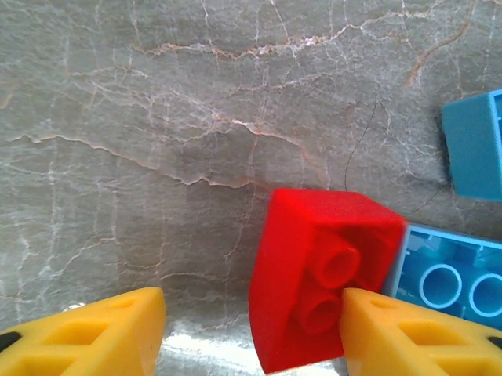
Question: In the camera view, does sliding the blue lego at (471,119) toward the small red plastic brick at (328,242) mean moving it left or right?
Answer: left

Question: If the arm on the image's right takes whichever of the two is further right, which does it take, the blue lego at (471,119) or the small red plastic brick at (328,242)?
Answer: the blue lego

